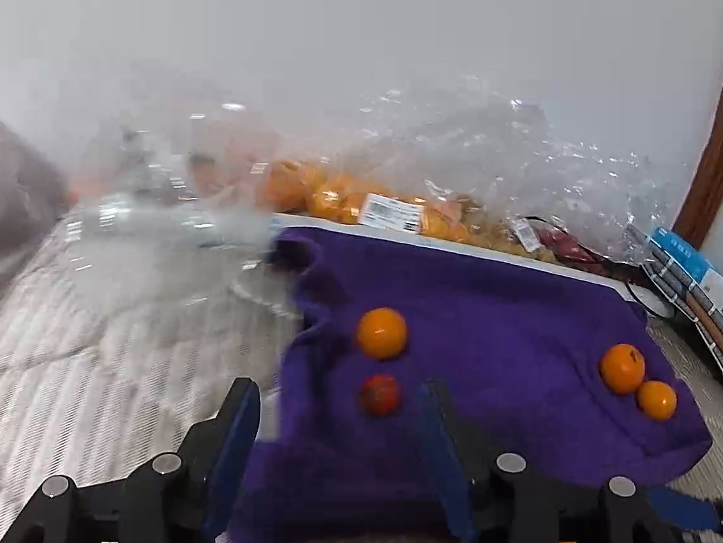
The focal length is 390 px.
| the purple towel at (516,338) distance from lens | 29.7 centimeters |
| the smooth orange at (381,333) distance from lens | 23.8 centimeters |
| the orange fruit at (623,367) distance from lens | 25.0 centimeters |
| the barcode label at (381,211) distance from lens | 37.9 centimeters |
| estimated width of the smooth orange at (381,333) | 3.2 centimeters |
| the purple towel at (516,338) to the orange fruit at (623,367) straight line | 9.8 centimeters |
